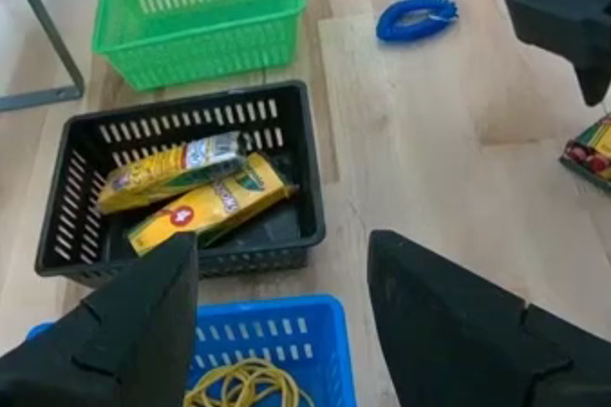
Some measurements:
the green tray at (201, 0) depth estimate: 49.4 centimeters
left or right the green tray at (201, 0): left
